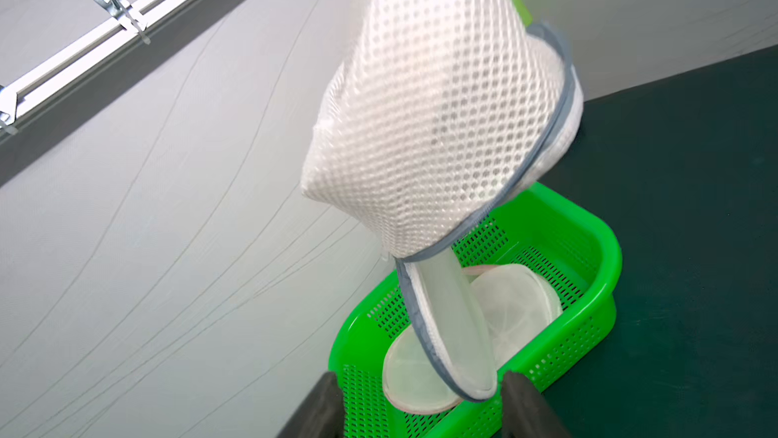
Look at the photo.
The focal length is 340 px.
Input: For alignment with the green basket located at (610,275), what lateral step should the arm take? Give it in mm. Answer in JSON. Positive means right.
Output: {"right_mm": 157}
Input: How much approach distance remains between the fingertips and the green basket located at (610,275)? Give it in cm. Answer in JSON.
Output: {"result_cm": 16.3}
